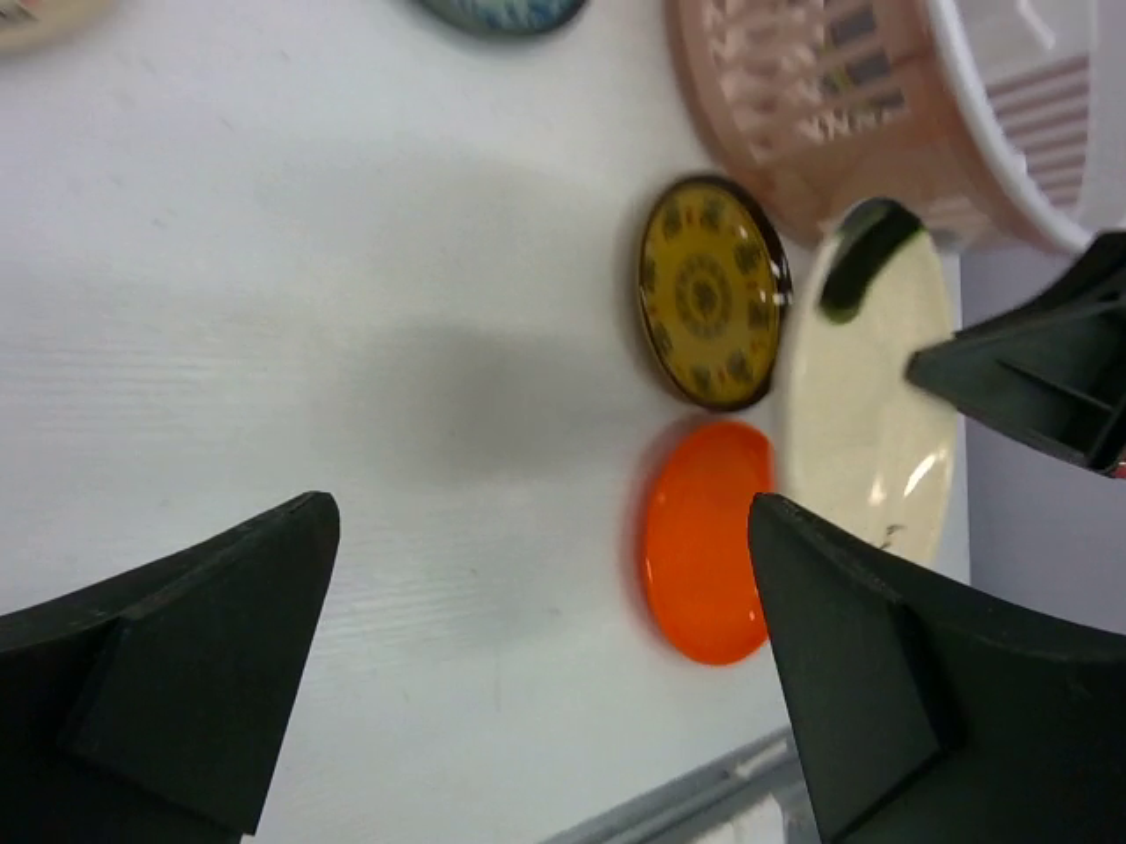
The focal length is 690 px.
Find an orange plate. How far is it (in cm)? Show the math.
Position in the image: (704, 565)
Edge pixels: (698, 661), (709, 422)
Size in pixels = √((709 − 698)² + (661 − 422)²) = 239 px
Real size ≈ 14.4 cm
Depth = focal length × real size ÷ size in pixels = 690 × 14.4 ÷ 239 = 41.6 cm
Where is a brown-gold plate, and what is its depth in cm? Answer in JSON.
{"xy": [709, 291], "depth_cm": 44.0}
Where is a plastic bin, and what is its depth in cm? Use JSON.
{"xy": [827, 123], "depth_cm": 38.0}
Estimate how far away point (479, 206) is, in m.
0.337
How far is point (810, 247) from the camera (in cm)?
50.0
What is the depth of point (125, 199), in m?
0.243
